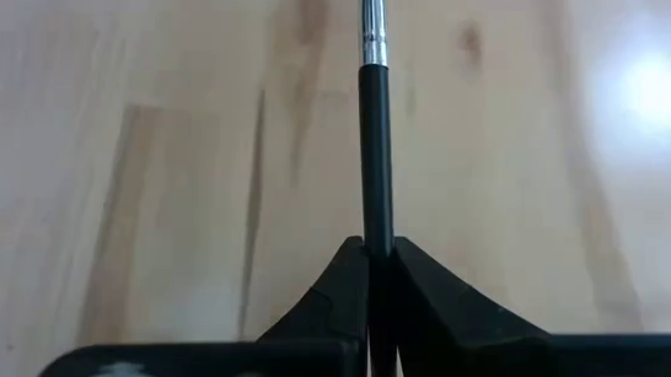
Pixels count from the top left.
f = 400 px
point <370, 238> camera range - 0.095 meters
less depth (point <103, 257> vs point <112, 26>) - point <103, 257>
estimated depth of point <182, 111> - 0.137 meters
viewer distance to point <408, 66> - 0.155 meters
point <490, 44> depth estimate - 0.164 meters
